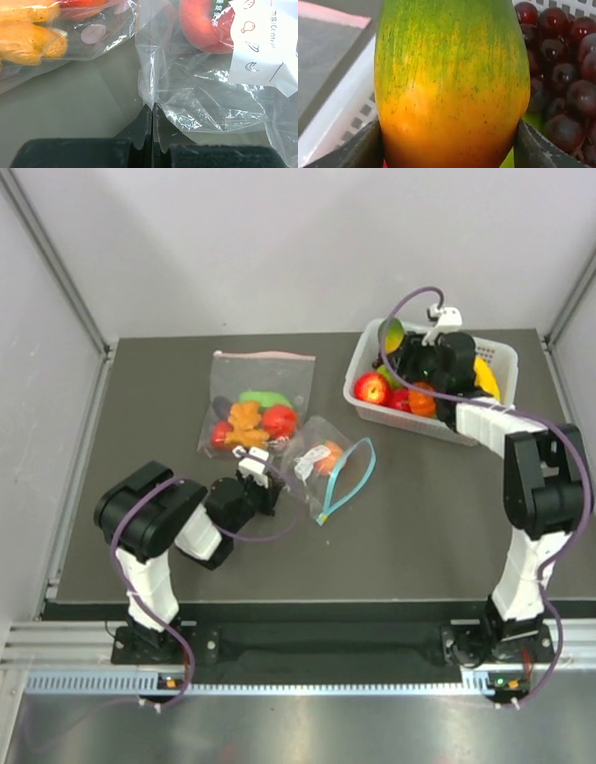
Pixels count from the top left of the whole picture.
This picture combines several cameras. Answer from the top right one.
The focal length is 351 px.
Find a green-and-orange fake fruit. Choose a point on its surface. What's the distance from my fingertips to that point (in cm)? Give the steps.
Where the fingertips would meet: pixel (450, 129), depth ~ 14.9 cm
Green-and-orange fake fruit: pixel (451, 52), depth ~ 11.5 cm
Forward = object depth - fingertip depth = 11.5 - 14.9 = -3.4 cm
Right of the fingertips ~ 0.1 cm
Down from the fingertips ~ -3.0 cm
Total distance = sqrt(forward**2 + right**2 + down**2) = sqrt((-3.4)**2 + 0.1**2 + (-3.0)**2) = 4.5 cm
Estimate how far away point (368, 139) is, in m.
0.117
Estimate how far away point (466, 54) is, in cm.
11.6
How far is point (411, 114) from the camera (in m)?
0.116
